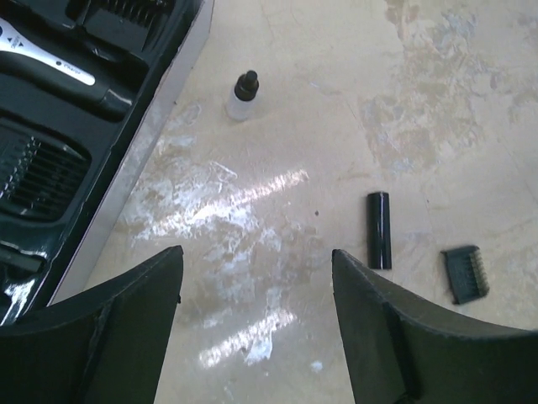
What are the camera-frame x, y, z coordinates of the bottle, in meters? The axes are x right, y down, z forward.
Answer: (-0.026, -0.074, 0.244)
